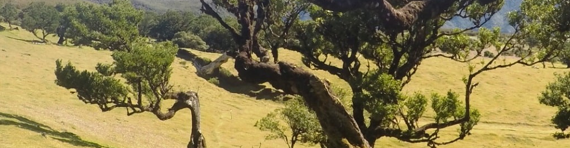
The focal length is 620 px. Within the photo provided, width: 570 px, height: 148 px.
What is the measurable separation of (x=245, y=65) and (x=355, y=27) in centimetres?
978

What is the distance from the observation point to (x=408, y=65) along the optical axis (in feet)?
82.6

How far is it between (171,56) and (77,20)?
48.6 meters

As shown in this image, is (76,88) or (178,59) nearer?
(76,88)

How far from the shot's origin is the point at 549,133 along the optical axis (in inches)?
2179

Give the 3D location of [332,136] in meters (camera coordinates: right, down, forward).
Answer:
(1.24, 1.60, 15.89)

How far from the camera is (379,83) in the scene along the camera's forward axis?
842 inches

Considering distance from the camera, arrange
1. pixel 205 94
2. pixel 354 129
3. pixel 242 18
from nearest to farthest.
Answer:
pixel 354 129 < pixel 242 18 < pixel 205 94

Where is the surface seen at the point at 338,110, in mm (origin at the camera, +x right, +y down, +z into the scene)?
(1377, 935, 15780)

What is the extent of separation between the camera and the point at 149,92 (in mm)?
33828

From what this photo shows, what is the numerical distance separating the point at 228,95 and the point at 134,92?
2869 centimetres

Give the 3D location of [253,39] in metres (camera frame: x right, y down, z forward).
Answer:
(-0.92, -1.05, 18.93)

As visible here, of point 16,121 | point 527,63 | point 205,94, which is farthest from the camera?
point 205,94

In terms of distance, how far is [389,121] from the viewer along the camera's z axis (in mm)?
23255

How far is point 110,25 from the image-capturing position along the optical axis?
5673 cm

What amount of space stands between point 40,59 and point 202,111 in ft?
83.6

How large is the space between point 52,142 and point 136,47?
6409 millimetres

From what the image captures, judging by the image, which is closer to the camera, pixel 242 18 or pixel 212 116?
pixel 242 18

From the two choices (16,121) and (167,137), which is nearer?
(16,121)

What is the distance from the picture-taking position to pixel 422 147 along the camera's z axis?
4813 centimetres

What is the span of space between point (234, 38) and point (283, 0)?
31.0 feet

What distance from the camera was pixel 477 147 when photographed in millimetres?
47671

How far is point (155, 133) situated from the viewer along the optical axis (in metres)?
43.7
